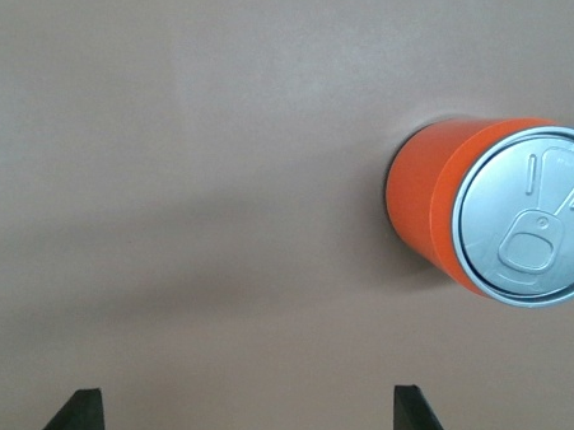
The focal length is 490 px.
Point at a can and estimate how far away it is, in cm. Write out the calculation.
Pixel: (514, 205)
Endpoints: (508, 118), (508, 303)
Size in the image = 303 - 118 = 185 px
Physical size ~ 17.0 cm
Depth = focal length * physical size / size in the image = 490 * 17.0 / 185 = 45.0 cm
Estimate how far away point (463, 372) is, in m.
0.69
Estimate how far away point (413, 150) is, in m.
0.57
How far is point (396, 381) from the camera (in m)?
0.69
